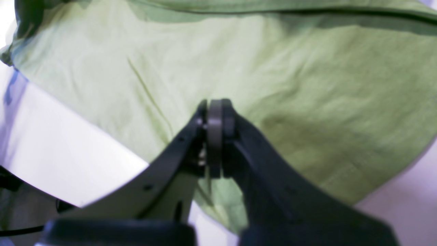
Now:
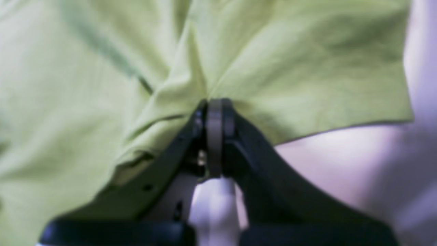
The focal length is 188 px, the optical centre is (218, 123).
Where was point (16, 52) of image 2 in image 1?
out of view
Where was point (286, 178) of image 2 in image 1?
on the gripper
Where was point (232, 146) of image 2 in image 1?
on the gripper
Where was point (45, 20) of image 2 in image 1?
out of view
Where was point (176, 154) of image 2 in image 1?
on the gripper
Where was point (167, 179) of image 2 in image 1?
on the gripper
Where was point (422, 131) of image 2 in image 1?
out of view
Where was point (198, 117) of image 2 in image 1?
on the gripper
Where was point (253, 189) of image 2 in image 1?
on the gripper
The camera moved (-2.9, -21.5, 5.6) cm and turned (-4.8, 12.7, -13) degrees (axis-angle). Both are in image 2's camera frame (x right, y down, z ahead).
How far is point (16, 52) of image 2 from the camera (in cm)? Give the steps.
Match in image 1: out of view, so can't triangulate
Estimated depth ≈ 13.8 cm
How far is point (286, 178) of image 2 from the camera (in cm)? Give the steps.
Match in image 1: it moves with the camera, so can't triangulate
Estimated depth ≈ 6.1 cm
